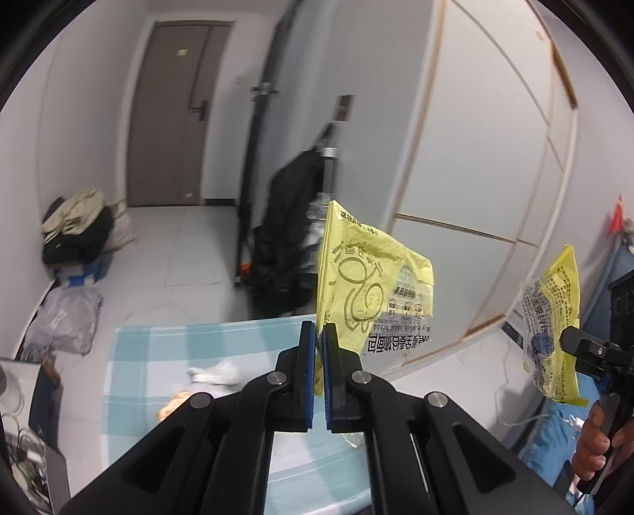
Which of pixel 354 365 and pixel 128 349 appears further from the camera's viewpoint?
pixel 128 349

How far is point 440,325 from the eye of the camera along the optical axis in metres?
0.800

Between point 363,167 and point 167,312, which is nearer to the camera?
point 363,167

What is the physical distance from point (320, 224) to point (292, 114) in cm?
59.7

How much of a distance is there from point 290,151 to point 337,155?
1.249 feet

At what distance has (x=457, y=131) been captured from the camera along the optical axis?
0.375 meters

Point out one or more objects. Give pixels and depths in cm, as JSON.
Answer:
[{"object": "white wad", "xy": [214, 374], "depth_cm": 32.4}, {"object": "checked table", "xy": [143, 349], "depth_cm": 33.5}]

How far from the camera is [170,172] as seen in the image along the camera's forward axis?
1928 millimetres

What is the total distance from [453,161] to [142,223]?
83.31 inches

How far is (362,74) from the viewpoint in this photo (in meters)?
0.425

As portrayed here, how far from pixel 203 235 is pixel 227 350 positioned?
4.922 ft

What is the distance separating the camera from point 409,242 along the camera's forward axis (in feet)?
1.588

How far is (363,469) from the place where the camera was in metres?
0.252

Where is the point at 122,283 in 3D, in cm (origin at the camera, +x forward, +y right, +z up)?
(100.1, -103.4, -7.1)

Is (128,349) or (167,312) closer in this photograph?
(128,349)

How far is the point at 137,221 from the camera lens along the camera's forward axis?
162.0 cm

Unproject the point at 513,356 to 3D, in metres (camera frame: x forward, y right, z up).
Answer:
(1.153, 1.306, -0.571)

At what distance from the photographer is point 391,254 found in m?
0.139
